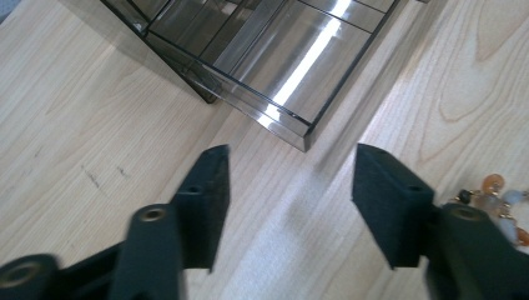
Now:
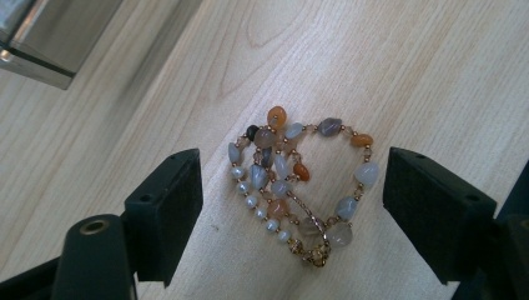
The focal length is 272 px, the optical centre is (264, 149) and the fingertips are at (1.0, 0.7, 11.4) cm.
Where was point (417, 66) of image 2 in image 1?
out of view
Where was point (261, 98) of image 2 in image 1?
[462, 164]
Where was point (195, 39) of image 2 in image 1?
[390, 113]
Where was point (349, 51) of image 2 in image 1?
out of view
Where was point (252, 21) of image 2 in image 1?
[444, 100]
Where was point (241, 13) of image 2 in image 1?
[432, 93]
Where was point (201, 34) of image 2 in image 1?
[396, 109]
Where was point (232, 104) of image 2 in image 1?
[433, 169]
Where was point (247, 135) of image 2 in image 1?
[461, 198]
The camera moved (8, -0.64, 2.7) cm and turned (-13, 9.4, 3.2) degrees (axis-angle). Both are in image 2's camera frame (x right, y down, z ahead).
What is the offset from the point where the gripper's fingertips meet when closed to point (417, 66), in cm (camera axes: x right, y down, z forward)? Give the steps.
Match in image 1: out of view, so can't triangulate
Depth by eye ≈ 11.9 cm
Right of the camera = (x - centre x) · depth / focal length = (417 - 264) · 11.9 / 272 = 6.7 cm
Down from the camera = (y - centre y) · depth / focal length = (66 - 149) · 11.9 / 272 = -3.6 cm
From the fingertips = (right, down, depth) - fingertips = (6.7, -3.6, 11.9) - (1.0, 0.7, 11.4) = (5.7, -4.3, 0.5) cm
Between the fingers? no
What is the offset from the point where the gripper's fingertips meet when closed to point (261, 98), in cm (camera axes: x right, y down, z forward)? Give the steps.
Match in image 1: (462, 164)
Lens distortion: small
Corrected for the turn = (462, 164) rotated by (13, -9.4, -3.2) degrees = (402, 94)
Parallax in x = 402 - 261 = 141 px
Pixels from centre = 402 - 264 = 138 px
Depth = (focal length · move right - pixels from centre · move ahead) / parallax = (272 · 8 - 138 · 2.7) / 141 = (2176 - 372.6) / 141 = 1803.4 / 141 = 12.8 cm
Right of the camera = (x - centre x) · depth / focal length = (261 - 264) · 12.8 / 272 = -0.1 cm
Down from the camera = (y - centre y) · depth / focal length = (98 - 149) · 12.8 / 272 = -2.4 cm
From the fingertips = (right, down, depth) - fingertips = (-0.1, -2.4, 12.8) - (1.0, 0.7, 11.4) = (-1.1, -3.1, 1.4) cm
Between the fingers? no
